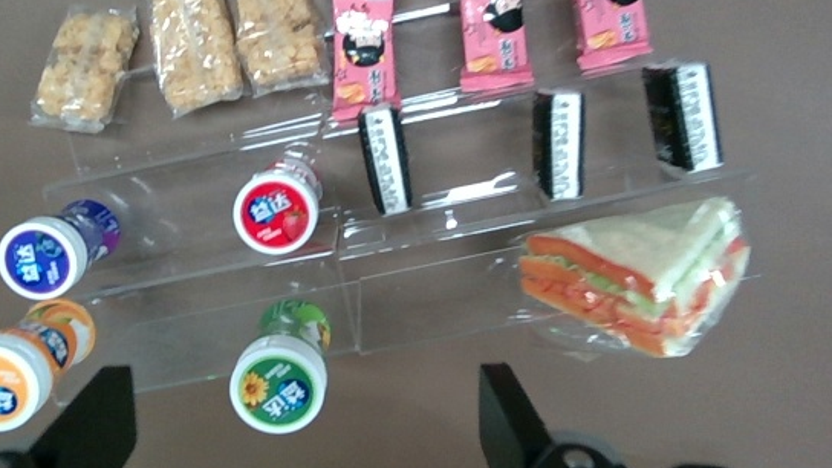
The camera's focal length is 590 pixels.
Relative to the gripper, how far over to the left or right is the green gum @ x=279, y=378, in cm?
3.2 cm left.
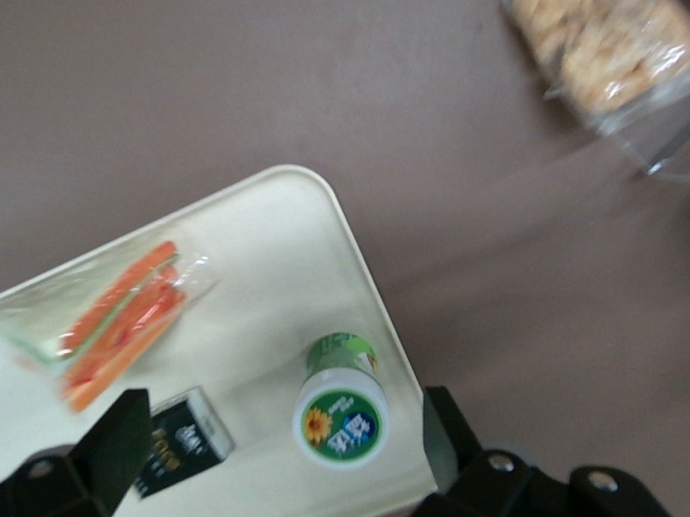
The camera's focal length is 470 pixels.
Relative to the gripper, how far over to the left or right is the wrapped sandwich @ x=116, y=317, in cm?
11.4 cm left.
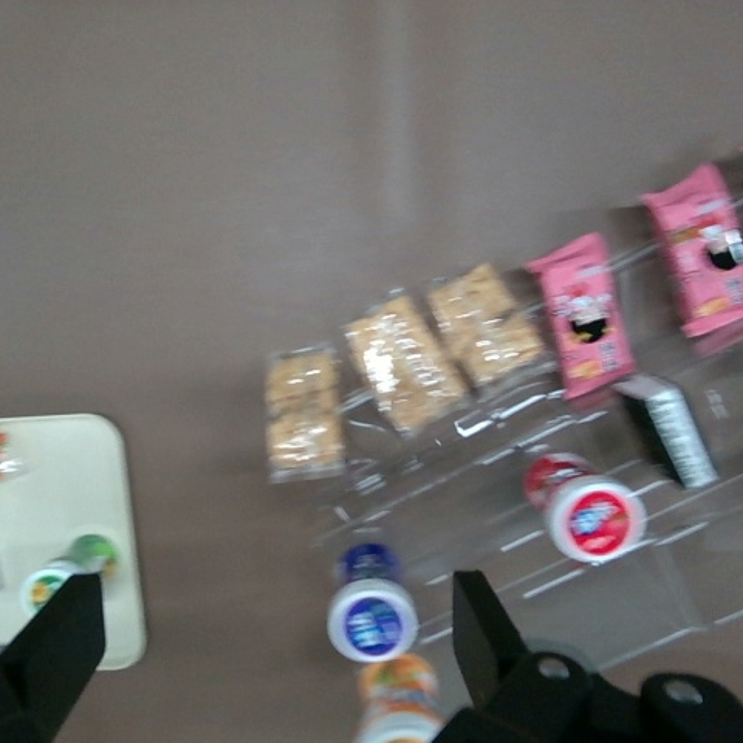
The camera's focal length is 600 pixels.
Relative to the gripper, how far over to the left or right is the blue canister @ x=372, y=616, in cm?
4.3 cm right.
